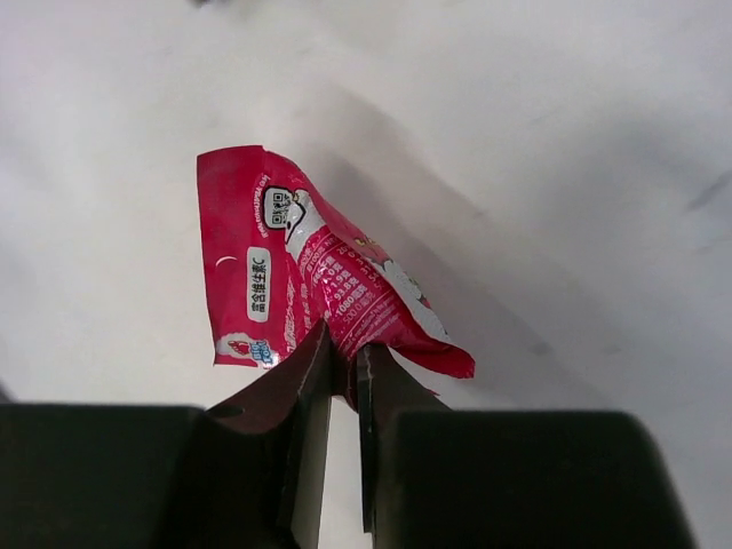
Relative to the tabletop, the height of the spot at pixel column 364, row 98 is 0 in.
